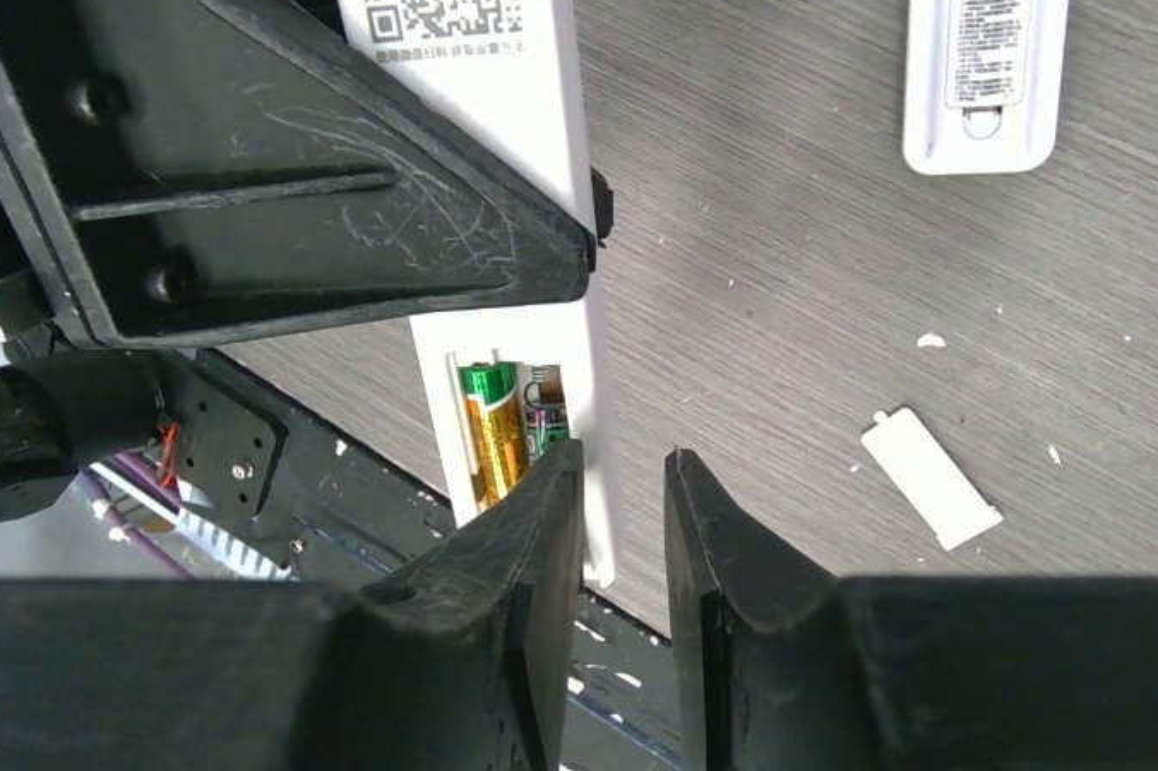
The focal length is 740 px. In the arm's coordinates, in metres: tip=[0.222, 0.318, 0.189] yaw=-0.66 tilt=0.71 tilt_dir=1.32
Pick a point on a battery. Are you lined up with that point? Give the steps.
Battery: at (489, 381)
Going straight down, the gripper lands at: (765, 321)
Error right in the image ≈ -0.025 m
Error up in the image ≈ 0.016 m (as if seen from straight overhead; perspective puts the point's pixel below the landing spot)
Image right, in the arm's axes = (cos(yaw), sin(yaw)) = (cos(-0.66), sin(-0.66)) = (0.790, -0.613)
Image up, in the arm's axes = (-sin(yaw), cos(yaw)) = (0.613, 0.790)
Move = error right × image right + error up × image up = -0.025 × (0.790, -0.613) + 0.016 × (0.613, 0.790) = (-0.010, 0.028) m
Goal = tip + move = (0.222, 0.318) + (-0.010, 0.028) = (0.212, 0.346) m
Length of the move = √((-0.010)² + 0.028²) = 0.030 m
Lined up (within 0.02 m)? 0.030 ≥ 0.02, so no
